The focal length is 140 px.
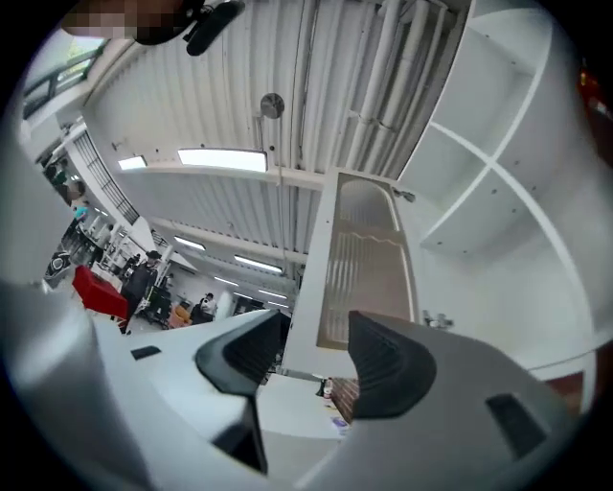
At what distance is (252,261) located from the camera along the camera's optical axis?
365.1 cm

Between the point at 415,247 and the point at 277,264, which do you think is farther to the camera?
the point at 277,264

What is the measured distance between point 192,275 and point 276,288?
324.9 cm

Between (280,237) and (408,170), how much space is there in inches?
106.91

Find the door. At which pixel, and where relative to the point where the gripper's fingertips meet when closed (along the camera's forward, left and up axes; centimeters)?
[360, 258], offset (20.7, -12.2, 1.6)

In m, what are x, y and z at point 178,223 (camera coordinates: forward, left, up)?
(3.502, 3.949, 0.540)

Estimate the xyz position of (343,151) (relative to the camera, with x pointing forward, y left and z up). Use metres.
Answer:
(1.405, -0.369, 0.971)

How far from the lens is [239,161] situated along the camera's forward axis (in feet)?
4.251

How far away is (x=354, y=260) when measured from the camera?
0.310m

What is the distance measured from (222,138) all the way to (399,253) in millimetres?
2188

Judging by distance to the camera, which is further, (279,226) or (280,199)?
(279,226)

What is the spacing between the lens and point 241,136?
141.6 centimetres

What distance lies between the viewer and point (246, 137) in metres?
1.420

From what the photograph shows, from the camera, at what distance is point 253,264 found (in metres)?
3.658

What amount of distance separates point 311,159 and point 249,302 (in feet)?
14.933

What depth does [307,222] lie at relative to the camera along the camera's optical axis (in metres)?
2.456

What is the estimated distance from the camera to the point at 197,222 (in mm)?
3228

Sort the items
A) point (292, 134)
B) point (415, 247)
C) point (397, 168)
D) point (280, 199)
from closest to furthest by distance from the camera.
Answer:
point (415, 247) → point (397, 168) → point (292, 134) → point (280, 199)
